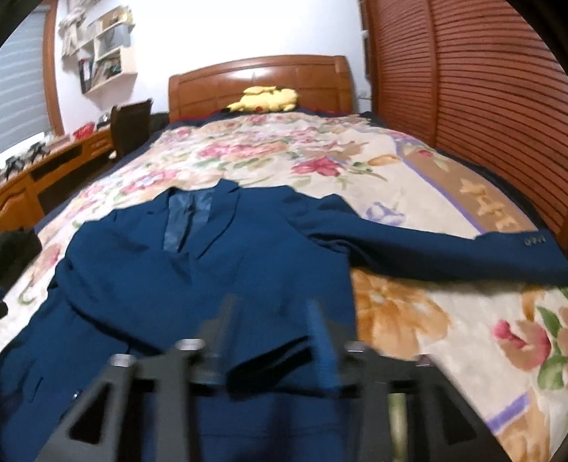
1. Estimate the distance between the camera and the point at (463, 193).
The point at (463, 193) has a depth from the camera of 0.35 metres.
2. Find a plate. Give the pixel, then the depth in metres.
This photo doesn't show any plate.
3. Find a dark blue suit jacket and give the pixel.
(188, 263)
